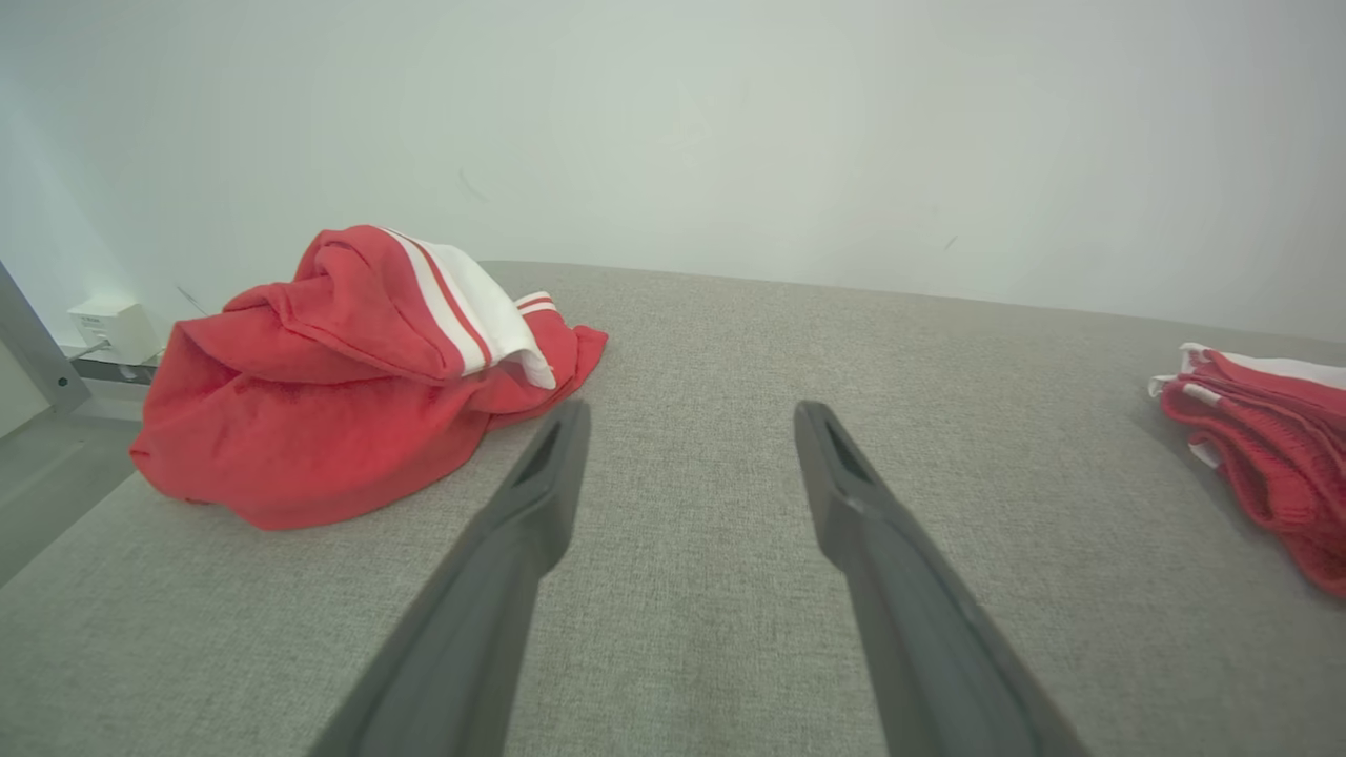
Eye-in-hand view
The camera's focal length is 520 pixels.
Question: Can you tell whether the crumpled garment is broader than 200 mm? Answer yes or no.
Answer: no

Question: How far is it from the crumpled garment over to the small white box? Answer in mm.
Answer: 895 mm

